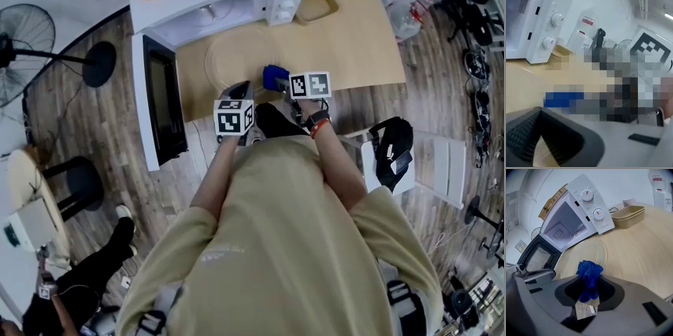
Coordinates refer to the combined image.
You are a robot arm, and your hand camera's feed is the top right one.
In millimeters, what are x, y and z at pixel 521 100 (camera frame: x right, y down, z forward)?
(-137, 44, 177)

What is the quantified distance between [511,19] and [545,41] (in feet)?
0.495

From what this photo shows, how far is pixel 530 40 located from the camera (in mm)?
240

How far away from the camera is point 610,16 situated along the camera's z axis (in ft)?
7.775

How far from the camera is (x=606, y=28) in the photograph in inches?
99.78

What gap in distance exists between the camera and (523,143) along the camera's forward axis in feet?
0.236

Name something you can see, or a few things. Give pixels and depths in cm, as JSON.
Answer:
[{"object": "microwave", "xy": [547, 30], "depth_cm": 23.8}]

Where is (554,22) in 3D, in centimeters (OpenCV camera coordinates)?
(-8.5, -16.8, 23.1)

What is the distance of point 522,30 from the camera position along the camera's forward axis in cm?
19.8

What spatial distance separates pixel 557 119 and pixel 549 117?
0.011 meters

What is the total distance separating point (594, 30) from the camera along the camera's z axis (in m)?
2.121

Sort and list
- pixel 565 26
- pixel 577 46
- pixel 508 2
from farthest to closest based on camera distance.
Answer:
pixel 577 46 > pixel 565 26 > pixel 508 2

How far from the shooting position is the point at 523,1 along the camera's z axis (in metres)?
0.167

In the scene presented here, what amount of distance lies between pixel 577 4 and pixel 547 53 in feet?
4.817

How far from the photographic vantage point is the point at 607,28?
2581 millimetres

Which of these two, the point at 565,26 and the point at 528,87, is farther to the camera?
the point at 565,26

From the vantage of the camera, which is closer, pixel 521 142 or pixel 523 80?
pixel 521 142

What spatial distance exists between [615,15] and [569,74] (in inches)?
116.00
